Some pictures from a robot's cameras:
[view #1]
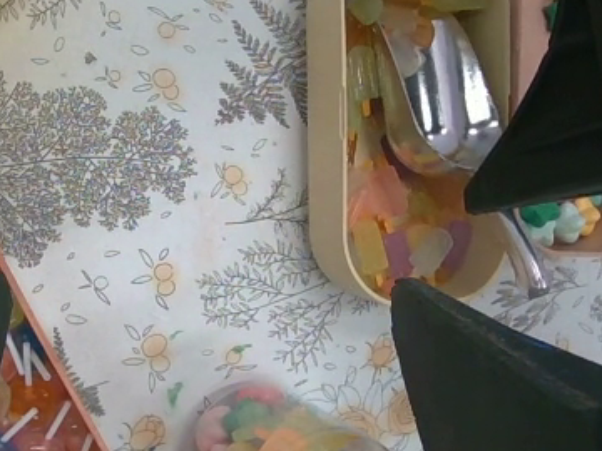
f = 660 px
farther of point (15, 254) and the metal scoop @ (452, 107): The metal scoop @ (452, 107).
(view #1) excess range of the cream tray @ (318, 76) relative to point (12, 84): 2.0 inches.
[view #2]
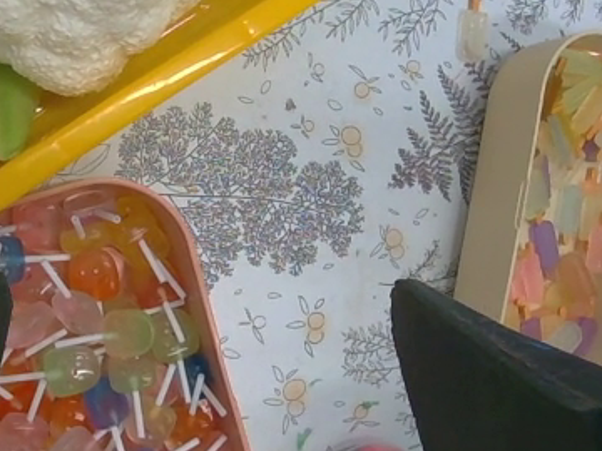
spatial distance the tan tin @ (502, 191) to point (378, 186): 2.4 inches.
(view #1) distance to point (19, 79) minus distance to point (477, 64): -2.8 inches.
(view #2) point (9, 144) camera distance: 8.8 inches.
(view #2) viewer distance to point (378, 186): 13.8 inches.
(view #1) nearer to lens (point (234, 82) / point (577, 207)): Point (234, 82).
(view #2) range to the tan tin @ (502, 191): 13.8 inches.
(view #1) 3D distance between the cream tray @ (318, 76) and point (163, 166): 3.6 inches.
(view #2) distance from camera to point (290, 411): 13.3 inches.
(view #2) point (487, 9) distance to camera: 14.7 inches.
